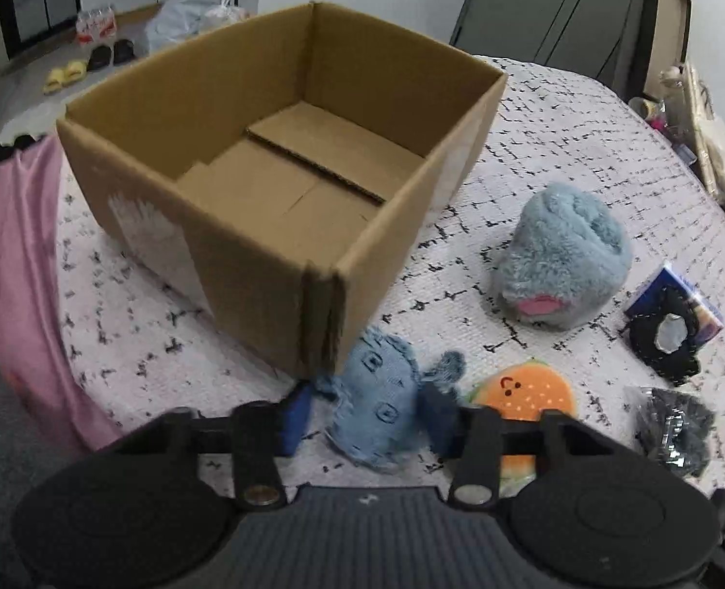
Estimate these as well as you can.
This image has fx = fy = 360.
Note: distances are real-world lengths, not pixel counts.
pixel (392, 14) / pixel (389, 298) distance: 1452 mm
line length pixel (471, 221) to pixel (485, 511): 214 mm
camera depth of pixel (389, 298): 197 mm
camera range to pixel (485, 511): 55 mm
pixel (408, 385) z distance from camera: 148 mm
